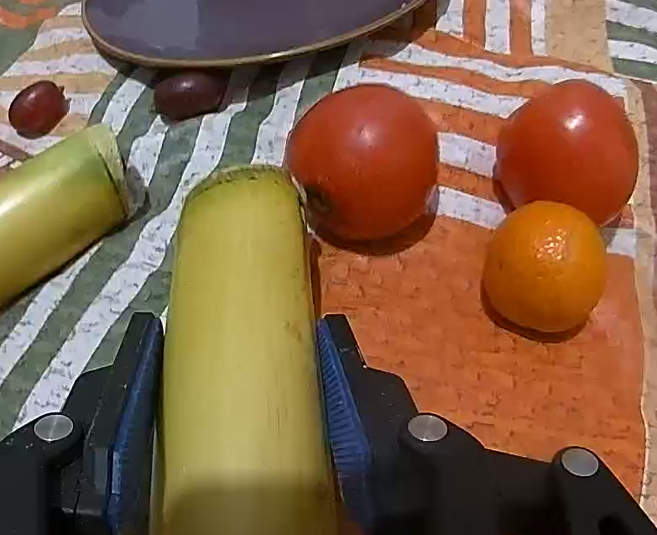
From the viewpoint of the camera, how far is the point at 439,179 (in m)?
0.174

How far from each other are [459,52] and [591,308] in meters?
0.125

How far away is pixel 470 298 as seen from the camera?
155 millimetres

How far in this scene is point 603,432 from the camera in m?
0.129

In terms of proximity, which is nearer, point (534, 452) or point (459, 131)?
point (534, 452)

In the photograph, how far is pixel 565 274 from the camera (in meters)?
0.129

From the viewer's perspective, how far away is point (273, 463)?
8.6 cm

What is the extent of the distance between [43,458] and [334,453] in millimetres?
50

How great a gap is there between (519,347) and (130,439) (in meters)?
0.110

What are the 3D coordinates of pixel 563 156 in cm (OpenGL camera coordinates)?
(7.0, 3.0, -14.0)

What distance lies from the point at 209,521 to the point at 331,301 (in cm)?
8.2

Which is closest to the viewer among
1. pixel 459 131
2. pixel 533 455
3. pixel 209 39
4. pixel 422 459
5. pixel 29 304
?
pixel 422 459

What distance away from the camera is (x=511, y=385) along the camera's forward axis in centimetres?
13.9

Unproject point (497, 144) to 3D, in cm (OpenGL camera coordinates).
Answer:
(5.9, 4.0, -16.8)

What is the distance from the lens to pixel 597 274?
0.130 m

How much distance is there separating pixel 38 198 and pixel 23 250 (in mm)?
17

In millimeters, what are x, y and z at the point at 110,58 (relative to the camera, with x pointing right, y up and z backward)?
(-100, 97, -213)

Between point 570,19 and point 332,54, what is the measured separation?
12.4 centimetres

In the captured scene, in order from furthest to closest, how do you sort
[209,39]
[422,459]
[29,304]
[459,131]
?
[209,39], [459,131], [29,304], [422,459]

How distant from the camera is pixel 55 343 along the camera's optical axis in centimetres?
13.6

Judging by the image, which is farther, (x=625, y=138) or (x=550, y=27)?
(x=550, y=27)

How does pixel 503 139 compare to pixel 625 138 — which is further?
pixel 503 139

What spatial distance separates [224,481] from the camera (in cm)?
8.3
